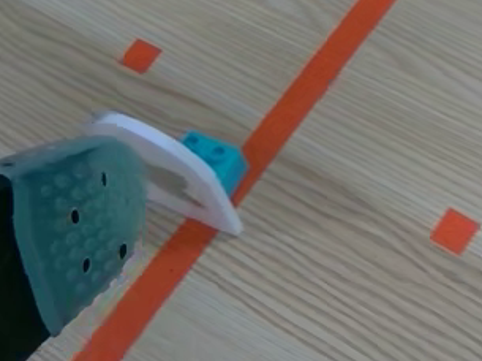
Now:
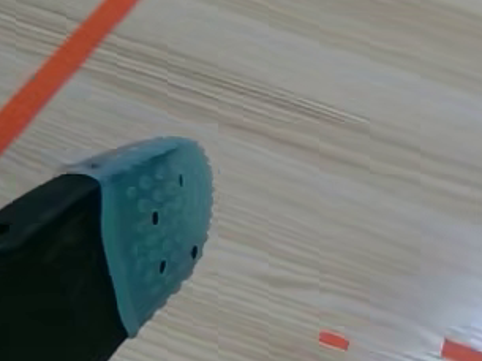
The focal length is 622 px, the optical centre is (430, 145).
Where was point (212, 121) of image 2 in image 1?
out of view
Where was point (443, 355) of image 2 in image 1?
out of view
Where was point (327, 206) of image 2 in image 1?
out of view
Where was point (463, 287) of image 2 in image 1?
out of view
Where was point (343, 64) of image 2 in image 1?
out of view
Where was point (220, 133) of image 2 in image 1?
out of view
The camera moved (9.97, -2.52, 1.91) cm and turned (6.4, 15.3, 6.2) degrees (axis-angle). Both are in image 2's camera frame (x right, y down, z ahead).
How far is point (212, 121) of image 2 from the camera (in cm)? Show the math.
In image 1: out of view, so can't triangulate
Estimated depth: about 37.3 cm
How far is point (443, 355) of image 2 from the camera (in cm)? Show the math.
In image 1: out of view, so can't triangulate
Estimated depth: about 31.9 cm
